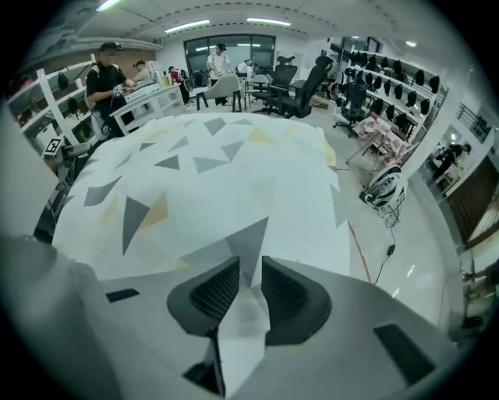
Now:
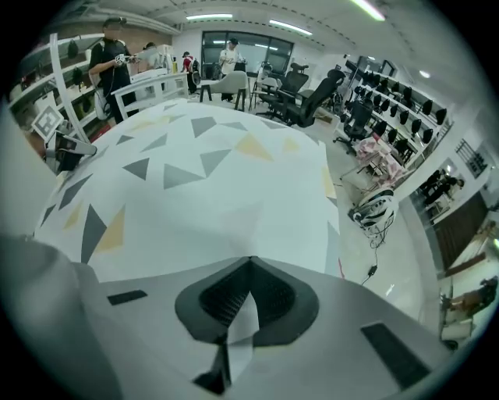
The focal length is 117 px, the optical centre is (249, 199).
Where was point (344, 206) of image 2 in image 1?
[354, 189]
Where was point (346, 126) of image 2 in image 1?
[343, 110]
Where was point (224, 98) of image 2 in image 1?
[219, 102]
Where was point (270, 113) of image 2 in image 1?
[266, 109]
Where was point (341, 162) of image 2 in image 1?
[345, 147]
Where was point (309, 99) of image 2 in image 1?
[303, 89]
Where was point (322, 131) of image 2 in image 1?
[320, 118]
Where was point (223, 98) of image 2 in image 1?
[217, 103]
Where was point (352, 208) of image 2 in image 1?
[363, 191]
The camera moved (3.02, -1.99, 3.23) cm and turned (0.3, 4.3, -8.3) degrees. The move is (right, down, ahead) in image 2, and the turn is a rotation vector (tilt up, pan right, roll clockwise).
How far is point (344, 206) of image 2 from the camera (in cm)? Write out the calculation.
Same point in image 1: (354, 189)
Lens distortion: too large to triangulate
Depth ~ 107.2 cm
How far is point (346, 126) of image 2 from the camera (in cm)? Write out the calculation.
Same point in image 1: (343, 110)
Lens distortion: too large to triangulate
Depth ~ 170.4 cm
